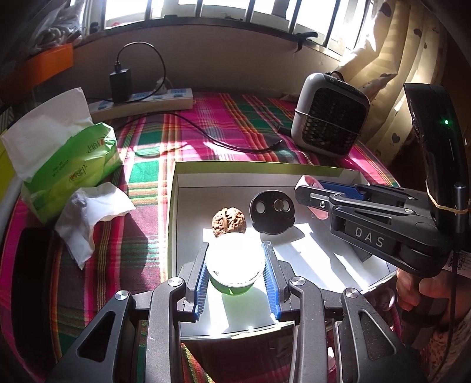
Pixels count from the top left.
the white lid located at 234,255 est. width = 3.4 cm
